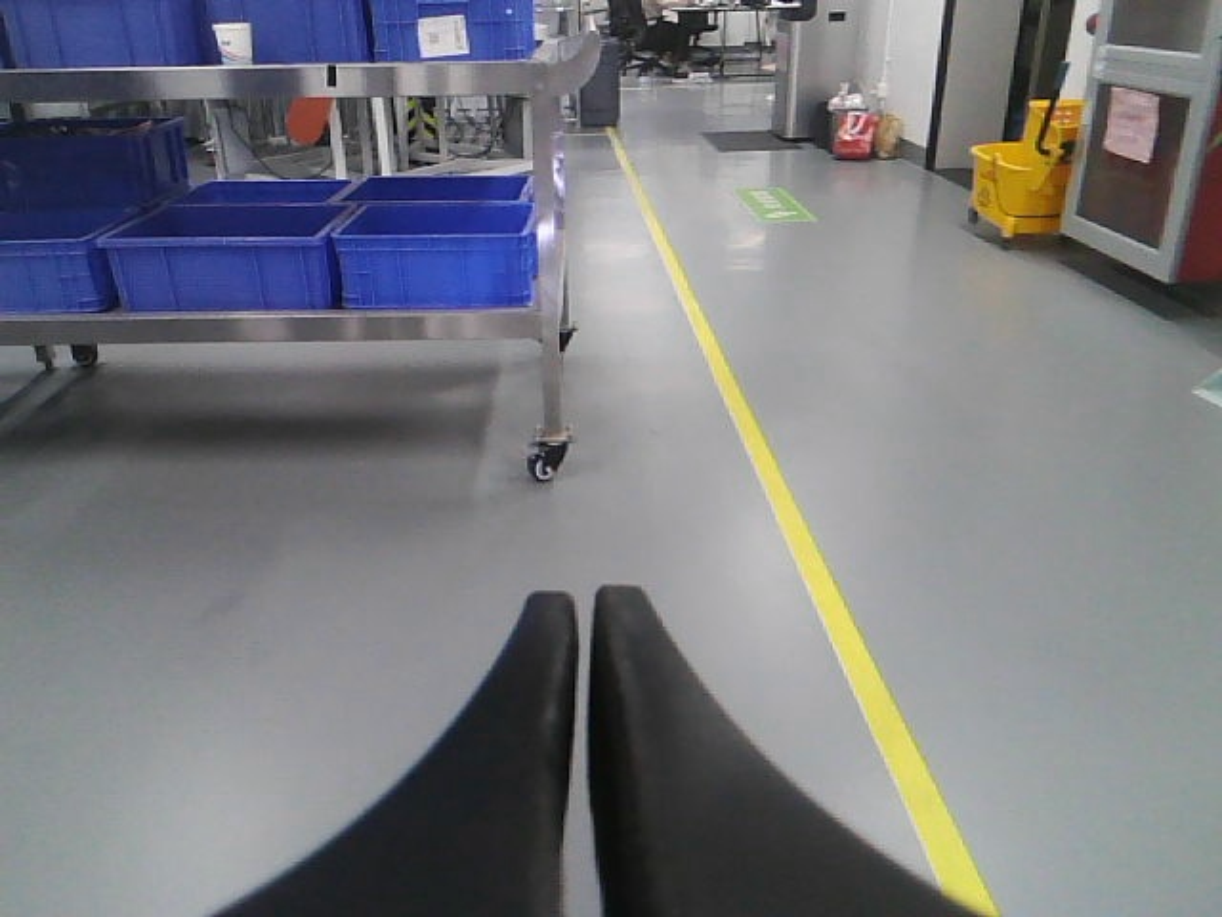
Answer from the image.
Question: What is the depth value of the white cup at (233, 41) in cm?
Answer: Estimated at 179.7 cm.

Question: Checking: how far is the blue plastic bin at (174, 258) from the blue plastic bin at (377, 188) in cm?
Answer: Roughly 60.6 cm in a straight line.

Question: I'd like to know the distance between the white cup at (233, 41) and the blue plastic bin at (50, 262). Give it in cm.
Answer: That's roughly 58.4 cm.

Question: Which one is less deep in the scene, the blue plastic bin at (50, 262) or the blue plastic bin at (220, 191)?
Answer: It's the blue plastic bin at (50, 262).

